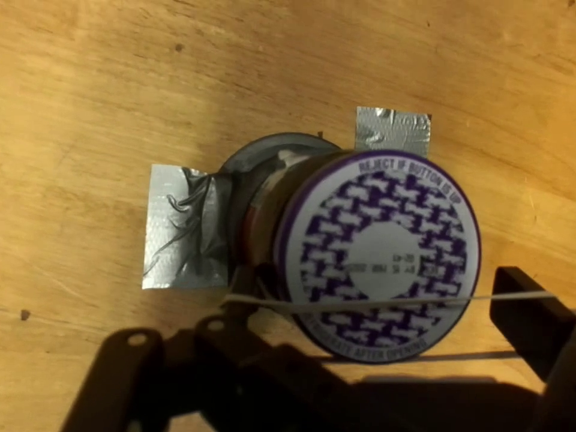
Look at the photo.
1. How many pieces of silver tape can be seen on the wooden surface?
There are two pieces of silver tape.
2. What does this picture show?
A jar with a purple and white lid sits by a dark round base taped to a wooden surface, with black gripper parts in the foreground.
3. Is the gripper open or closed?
It is open.
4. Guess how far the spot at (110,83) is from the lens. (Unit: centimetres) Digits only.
24.2
